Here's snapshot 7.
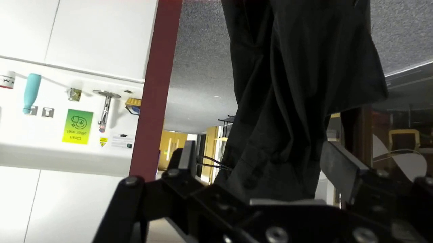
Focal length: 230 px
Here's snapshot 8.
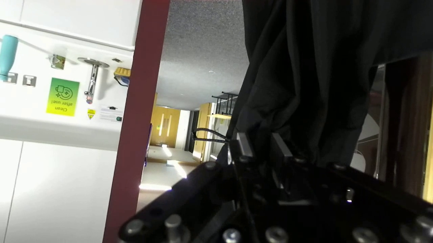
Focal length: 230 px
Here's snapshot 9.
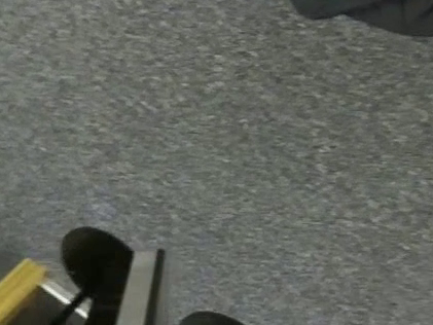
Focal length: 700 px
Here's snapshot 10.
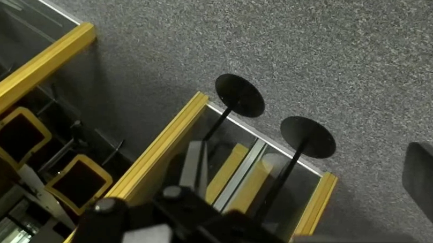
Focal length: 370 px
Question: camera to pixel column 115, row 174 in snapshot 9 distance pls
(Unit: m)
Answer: 2.02 m

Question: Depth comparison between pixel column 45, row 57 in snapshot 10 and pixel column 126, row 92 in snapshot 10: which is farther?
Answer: pixel column 126, row 92 in snapshot 10

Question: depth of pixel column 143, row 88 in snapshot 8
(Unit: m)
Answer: 1.47 m

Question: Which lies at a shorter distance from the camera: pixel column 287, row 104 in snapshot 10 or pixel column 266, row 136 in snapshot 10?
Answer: pixel column 287, row 104 in snapshot 10

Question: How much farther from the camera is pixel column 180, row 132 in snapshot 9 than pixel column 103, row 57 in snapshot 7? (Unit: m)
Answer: 0.29 m

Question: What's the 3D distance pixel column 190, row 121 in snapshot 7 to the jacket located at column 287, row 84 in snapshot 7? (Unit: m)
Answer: 8.66 m

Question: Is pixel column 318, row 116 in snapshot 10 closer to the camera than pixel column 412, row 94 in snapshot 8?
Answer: no

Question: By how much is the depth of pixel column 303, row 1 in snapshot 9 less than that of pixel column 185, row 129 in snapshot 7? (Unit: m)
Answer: 9.82 m

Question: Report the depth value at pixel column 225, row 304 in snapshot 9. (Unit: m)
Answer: 2.10 m

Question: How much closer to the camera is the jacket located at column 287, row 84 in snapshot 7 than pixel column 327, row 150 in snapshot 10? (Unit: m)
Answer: 1.84 m

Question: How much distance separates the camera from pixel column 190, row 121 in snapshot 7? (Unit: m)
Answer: 8.87 m

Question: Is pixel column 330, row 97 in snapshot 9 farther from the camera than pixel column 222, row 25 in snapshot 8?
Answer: no

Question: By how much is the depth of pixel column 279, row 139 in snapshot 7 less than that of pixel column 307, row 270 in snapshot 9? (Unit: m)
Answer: 1.61 m

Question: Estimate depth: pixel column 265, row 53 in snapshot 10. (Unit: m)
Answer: 1.84 m

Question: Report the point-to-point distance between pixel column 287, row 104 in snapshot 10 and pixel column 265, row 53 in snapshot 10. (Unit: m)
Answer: 0.34 m

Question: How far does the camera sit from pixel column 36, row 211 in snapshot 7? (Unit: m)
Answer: 1.60 m

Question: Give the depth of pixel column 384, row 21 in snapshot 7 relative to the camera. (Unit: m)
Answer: 1.94 m

